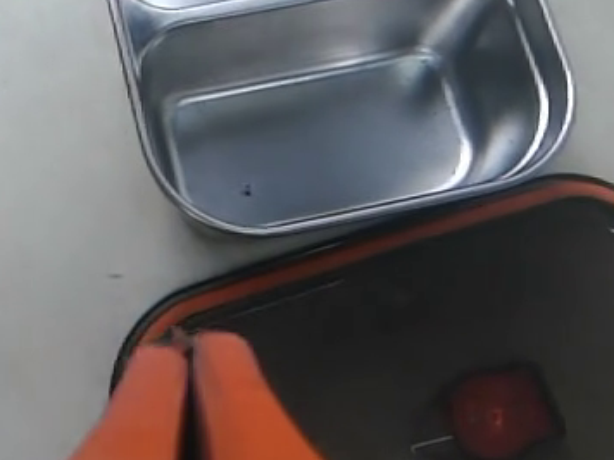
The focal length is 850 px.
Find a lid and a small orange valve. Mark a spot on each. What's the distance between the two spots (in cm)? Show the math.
Lid: pixel (613, 312), depth ~ 33.2 cm
Small orange valve: pixel (499, 416), depth ~ 31.1 cm
Offset across the image ~ 6.2 cm
Depth offset = 33.2 - 31.1 = 2.1 cm
Straight-line distance = sqrt(offset across the image**2 + depth offset**2) = sqrt(6.2**2 + 2.1**2) = 6.5 cm
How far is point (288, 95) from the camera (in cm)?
36.0
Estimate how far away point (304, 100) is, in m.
0.359
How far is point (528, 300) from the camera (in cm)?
33.2
